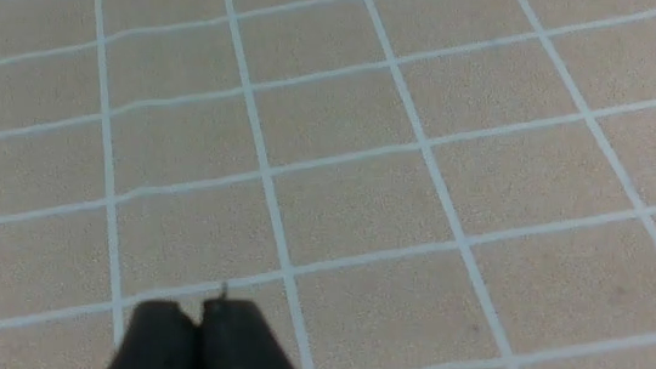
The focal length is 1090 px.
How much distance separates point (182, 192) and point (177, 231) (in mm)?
15

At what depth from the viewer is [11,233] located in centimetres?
31.6

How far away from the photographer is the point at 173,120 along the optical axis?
13.60 inches

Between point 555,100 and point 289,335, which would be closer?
point 289,335

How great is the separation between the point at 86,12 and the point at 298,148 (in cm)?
10.9

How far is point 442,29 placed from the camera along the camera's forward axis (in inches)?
14.45

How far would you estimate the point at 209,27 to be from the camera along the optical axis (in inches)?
14.86

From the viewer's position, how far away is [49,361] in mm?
284

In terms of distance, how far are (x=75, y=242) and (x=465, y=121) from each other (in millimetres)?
121

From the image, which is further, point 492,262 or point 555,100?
point 555,100

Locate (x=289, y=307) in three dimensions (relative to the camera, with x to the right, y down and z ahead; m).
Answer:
(-0.010, 0.032, 0.293)

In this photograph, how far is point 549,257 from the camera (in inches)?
11.79

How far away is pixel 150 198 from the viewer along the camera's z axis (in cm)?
32.3

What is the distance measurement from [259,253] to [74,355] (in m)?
0.058

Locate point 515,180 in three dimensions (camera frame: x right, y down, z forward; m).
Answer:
(0.052, -0.002, 0.319)

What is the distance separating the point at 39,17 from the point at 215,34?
0.069 metres

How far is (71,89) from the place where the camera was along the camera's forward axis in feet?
1.179

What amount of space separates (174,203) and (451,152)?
3.24 inches

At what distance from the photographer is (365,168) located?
0.326 m

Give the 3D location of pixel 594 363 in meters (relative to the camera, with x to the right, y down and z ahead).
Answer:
(0.062, 0.042, 0.277)

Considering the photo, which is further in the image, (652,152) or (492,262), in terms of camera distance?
(652,152)
